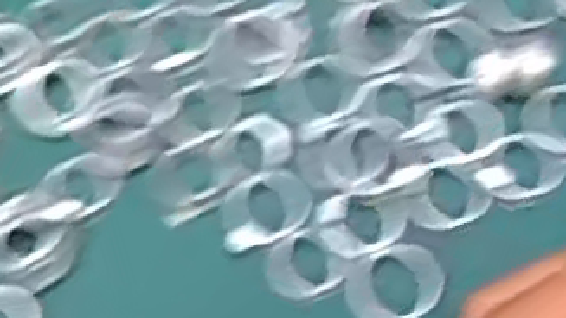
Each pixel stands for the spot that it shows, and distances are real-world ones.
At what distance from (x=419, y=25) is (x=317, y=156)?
62mm

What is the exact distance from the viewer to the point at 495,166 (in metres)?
0.425

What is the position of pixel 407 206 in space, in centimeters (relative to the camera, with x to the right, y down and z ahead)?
(4.1, 1.6, 41.9)

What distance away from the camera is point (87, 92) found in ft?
1.452

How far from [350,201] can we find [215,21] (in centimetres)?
8.4

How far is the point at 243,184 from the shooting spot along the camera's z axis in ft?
1.401

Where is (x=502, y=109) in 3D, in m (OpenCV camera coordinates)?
(0.076, -0.017, 0.434)

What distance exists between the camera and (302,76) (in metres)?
0.440

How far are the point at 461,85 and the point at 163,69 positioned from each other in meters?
0.105

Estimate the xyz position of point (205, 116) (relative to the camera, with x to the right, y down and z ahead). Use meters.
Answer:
(-0.027, -0.015, 0.437)

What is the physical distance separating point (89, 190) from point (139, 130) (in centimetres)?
2.7

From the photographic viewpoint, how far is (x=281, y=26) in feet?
1.454

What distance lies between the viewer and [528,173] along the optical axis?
42.4 centimetres

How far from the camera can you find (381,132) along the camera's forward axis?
42.5 centimetres

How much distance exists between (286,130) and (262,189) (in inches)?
0.89

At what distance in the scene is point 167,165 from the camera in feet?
1.415

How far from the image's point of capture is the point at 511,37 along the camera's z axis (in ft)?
1.450
